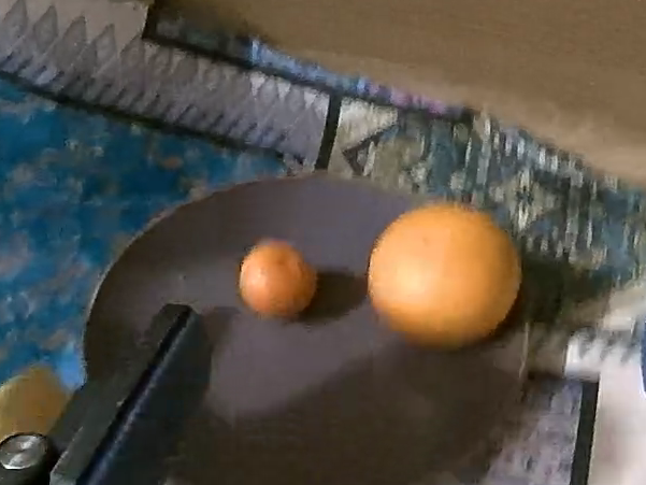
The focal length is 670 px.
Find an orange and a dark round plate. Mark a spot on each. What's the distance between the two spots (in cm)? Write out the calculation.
Orange: at (444, 273), depth ≈ 26.1 cm
Dark round plate: at (325, 414), depth ≈ 25.1 cm
Difference in the image plane ≈ 7.5 cm
Depth difference = 26.1 - 25.1 = 1.0 cm
Total distance = √(difference in the image plane² + depth difference²) = √(7.5² + 1.0²) = 7.6 cm
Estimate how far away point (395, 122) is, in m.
0.374
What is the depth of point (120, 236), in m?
0.331
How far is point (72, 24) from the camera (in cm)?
31.1
